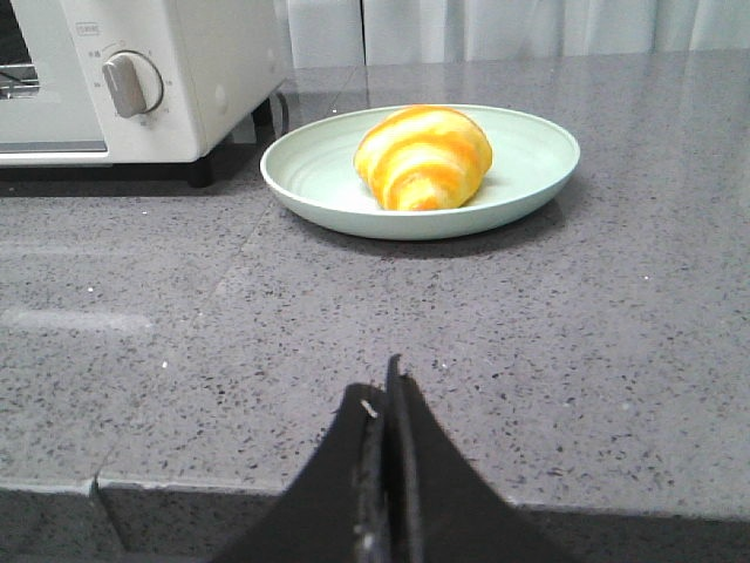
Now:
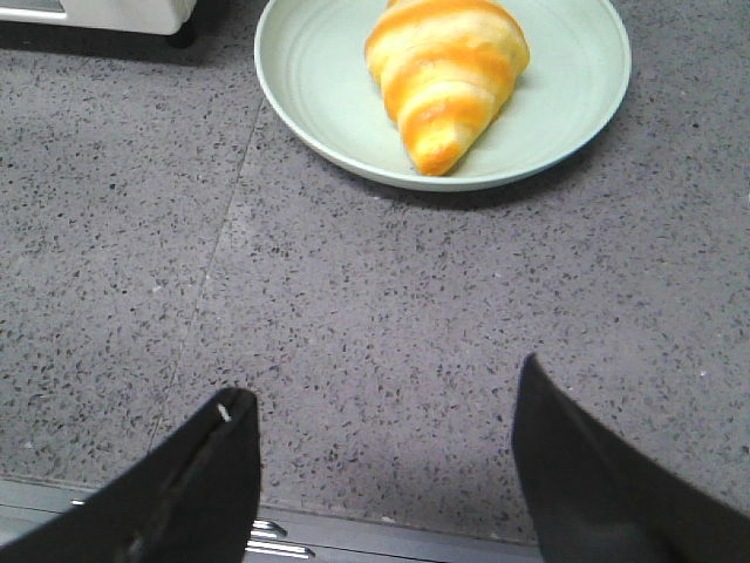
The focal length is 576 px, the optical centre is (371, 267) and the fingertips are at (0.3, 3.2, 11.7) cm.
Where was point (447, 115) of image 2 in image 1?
[424, 177]
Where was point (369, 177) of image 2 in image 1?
[358, 232]
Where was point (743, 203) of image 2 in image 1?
[714, 238]
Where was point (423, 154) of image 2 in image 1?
[406, 207]
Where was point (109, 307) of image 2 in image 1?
[99, 341]
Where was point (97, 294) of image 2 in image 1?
[89, 333]
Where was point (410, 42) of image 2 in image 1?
[389, 136]
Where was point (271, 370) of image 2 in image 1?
[256, 374]
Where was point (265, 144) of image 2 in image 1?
[266, 232]
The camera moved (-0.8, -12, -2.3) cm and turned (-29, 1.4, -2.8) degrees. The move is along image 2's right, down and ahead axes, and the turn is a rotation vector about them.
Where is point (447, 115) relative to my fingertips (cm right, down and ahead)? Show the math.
Same point in image 1: (424, 177)
Lens distortion: small
With the camera's turn undone = (424, 177) rotated by (29, -1.4, 2.8) degrees = (435, -177)
Shift in y = -177 - 115 = -292 px
Pixels from centre = -177 - 267 = -444 px
Depth = (focal length * move down - pixels from centre * move ahead) / shift = (576 * (-12) - (-444) * (-2.3)) / (-292) = (-6912 - 1021.2) / (-292) = -7933.2 / (-292) = 27.2 cm
Right of the camera = (x - centre x) * depth / focal length = (447 - 371) * 27.2 / 576 = 3.6 cm
Down from the camera = (y - centre y) * depth / focal length = (115 - 267) * 27.2 / 576 = -7.2 cm
From the fingertips = (right, down, depth) - fingertips = (3.6, -7.2, 27.2) - (0.3, 3.2, 11.7) = (3.3, -10.4, 15.5) cm
Between the fingers? no
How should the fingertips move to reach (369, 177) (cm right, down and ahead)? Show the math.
Same point in image 1: (358, 232)
Lens distortion: small
With the camera's turn undone = (358, 232) rotated by (29, -1.4, 2.8) degrees = (350, -101)
Shift in y = -101 - 177 = -278 px
Pixels from centre = -101 - 267 = -368 px
Depth = (focal length * move down - pixels from centre * move ahead) / shift = (576 * (-12) - (-368) * (-2.3)) / (-278) = (-6912 - 846.4) / (-278) = -7758.4 / (-278) = 27.9 cm
Right of the camera = (x - centre x) * depth / focal length = (369 - 371) * 27.9 / 576 = -0.1 cm
Down from the camera = (y - centre y) * depth / focal length = (177 - 267) * 27.9 / 576 = -4.4 cm
From the fingertips = (right, down, depth) - fingertips = (-0.1, -4.4, 27.9) - (0.3, 3.2, 11.7) = (-0.4, -7.6, 16.2) cm
Between the fingers? no
